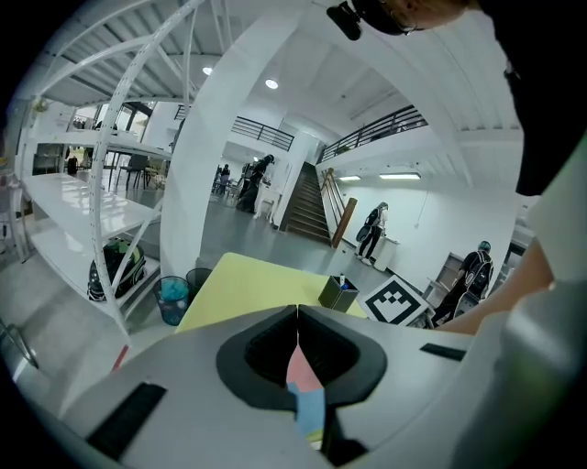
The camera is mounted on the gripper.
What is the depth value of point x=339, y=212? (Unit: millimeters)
about 3435 millimeters

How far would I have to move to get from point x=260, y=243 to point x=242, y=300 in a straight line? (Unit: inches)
about 66 inches

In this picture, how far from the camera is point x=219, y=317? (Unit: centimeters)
about 29 centimeters

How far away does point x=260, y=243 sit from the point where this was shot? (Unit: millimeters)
about 1999 millimeters

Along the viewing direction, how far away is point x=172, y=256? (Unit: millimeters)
about 743 millimeters

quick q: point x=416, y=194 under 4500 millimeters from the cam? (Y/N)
Y

